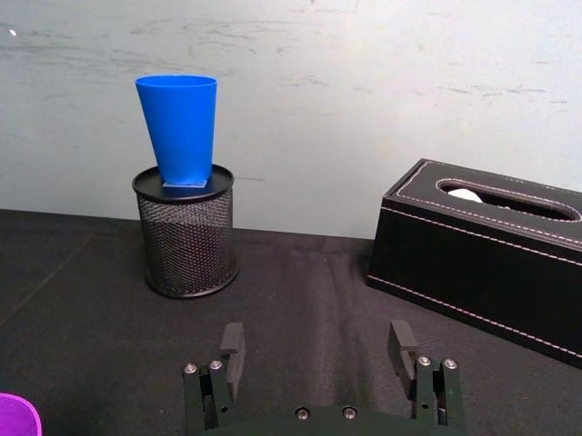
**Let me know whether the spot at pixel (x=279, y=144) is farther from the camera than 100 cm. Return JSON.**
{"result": false}

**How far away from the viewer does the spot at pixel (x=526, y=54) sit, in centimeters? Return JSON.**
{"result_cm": 52.6}

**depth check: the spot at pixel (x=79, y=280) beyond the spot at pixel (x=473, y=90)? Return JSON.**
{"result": false}

